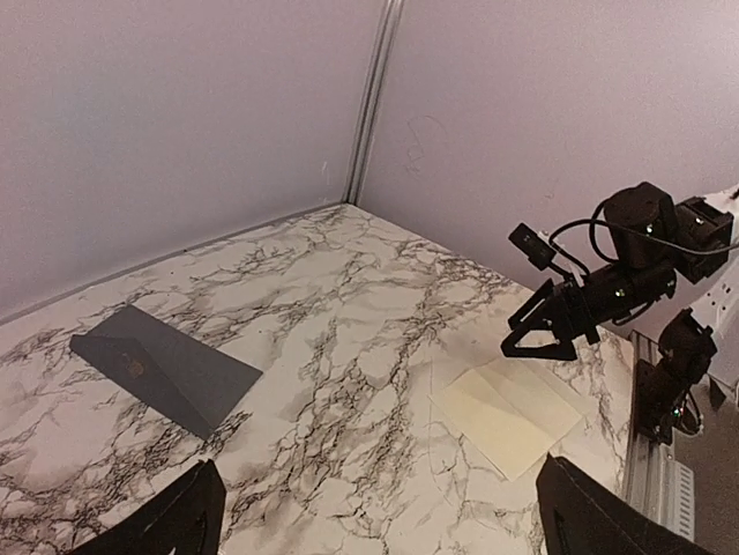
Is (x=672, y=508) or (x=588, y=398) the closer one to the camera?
(x=672, y=508)

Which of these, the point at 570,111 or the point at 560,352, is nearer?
the point at 560,352

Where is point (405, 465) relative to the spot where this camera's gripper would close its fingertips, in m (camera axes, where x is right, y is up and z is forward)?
(0.027, -0.120, 0.257)

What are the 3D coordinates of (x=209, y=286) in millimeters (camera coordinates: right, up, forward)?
(-240, -1, 526)

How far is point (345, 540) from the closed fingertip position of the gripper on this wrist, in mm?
239

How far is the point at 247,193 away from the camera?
2.280ft

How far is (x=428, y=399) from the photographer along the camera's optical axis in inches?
17.06

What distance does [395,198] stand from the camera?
0.912 m

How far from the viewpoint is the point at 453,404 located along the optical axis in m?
0.433

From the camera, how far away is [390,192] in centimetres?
91.4

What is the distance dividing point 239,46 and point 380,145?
434mm

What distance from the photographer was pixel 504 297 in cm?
67.5

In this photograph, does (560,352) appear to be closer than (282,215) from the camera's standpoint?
Yes

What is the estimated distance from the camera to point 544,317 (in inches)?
14.08

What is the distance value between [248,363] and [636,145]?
734 millimetres

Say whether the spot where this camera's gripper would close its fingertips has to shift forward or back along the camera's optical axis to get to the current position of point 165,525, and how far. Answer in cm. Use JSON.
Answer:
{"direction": "back", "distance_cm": 2.9}

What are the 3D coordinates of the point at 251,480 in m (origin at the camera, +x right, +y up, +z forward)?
(-0.110, -0.171, 0.302)

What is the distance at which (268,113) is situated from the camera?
64.6 cm

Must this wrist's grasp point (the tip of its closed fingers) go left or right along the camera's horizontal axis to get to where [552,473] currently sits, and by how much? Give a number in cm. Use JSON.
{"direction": "right", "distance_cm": 4.4}

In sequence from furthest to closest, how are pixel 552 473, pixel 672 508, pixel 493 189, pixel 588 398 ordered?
1. pixel 493 189
2. pixel 588 398
3. pixel 672 508
4. pixel 552 473

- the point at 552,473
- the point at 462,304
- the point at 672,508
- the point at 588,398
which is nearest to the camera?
the point at 552,473

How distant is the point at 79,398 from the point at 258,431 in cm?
19.9

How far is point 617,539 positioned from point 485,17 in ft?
2.824

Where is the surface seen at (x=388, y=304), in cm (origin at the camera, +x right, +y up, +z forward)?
(1.8, -2.8, 58.2)

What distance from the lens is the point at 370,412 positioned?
401mm

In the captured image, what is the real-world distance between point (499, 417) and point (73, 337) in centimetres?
52.4

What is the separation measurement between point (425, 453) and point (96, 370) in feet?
1.204
